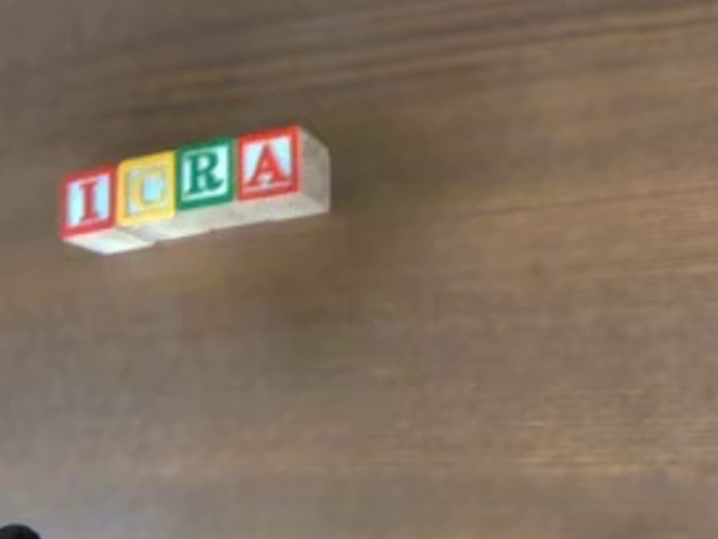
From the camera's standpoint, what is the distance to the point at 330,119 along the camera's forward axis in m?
0.397

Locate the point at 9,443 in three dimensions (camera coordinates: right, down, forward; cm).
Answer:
(-16.4, 8.3, 43.0)

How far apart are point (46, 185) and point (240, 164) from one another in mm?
134

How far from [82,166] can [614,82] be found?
0.266 metres

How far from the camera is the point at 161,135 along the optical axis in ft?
1.423

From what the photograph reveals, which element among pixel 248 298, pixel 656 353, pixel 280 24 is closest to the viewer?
pixel 656 353

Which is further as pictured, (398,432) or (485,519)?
(398,432)

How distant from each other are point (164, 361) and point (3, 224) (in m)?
0.126

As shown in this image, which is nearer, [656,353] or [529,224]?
[656,353]

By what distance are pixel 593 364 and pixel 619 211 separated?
6.2 cm

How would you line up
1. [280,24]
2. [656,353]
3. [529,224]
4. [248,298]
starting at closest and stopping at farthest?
[656,353] → [529,224] → [248,298] → [280,24]

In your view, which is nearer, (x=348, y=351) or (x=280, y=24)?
(x=348, y=351)

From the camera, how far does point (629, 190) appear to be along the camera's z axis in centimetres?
33.4

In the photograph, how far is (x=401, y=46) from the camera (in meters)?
0.391

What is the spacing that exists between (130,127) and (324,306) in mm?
147

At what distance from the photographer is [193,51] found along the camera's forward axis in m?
0.439

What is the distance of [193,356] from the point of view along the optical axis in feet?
1.309

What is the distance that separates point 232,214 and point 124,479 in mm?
129

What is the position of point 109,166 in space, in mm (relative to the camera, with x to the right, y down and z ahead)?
(-111, -46, 404)

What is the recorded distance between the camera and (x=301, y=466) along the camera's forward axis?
0.366 m

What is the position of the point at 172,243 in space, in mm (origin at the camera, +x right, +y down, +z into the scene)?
(-86, -12, 418)

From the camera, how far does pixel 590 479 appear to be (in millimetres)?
317

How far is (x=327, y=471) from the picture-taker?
0.361 m
